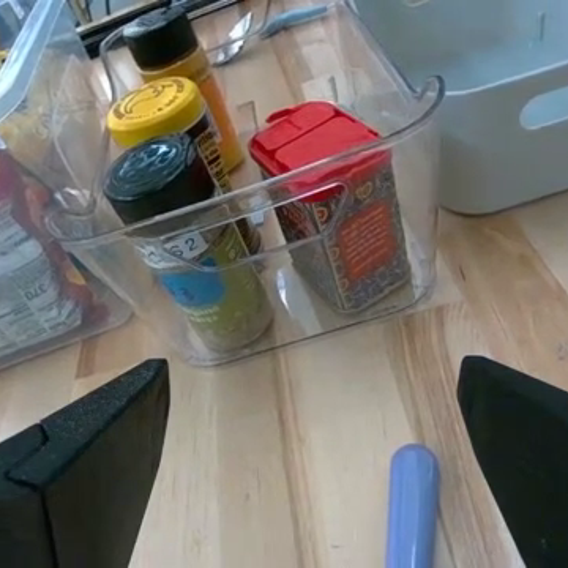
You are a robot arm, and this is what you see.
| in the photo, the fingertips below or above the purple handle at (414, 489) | above |
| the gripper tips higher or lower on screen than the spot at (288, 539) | higher |
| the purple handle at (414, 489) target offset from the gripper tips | right by 4.6 centimeters, then down by 8.5 centimeters, then forward by 6.2 centimeters |
